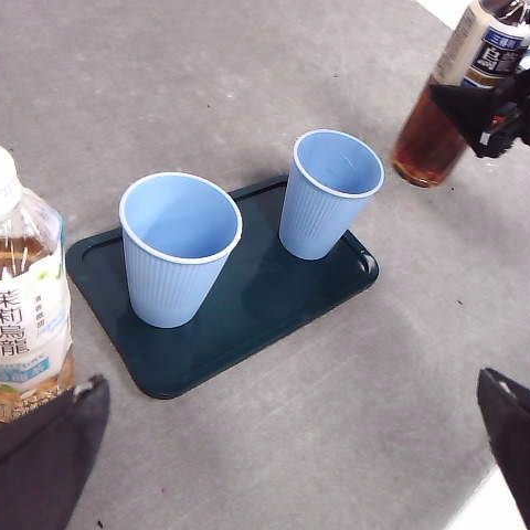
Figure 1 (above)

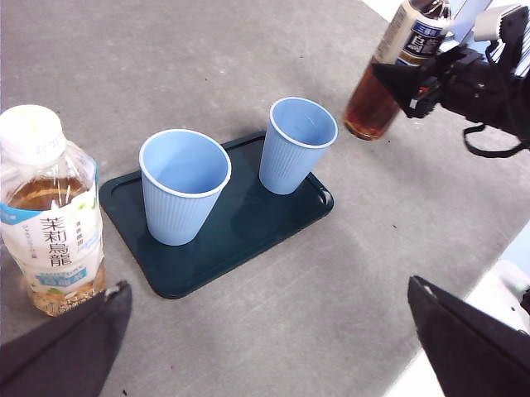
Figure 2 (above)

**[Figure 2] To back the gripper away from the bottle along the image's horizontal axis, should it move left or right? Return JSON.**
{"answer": "right"}

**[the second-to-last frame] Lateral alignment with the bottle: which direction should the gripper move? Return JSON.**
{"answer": "left"}

